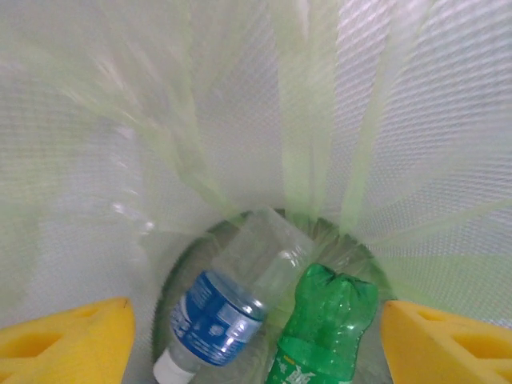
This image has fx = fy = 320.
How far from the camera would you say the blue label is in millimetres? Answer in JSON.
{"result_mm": 221}
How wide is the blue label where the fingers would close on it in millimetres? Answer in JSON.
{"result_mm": 59}
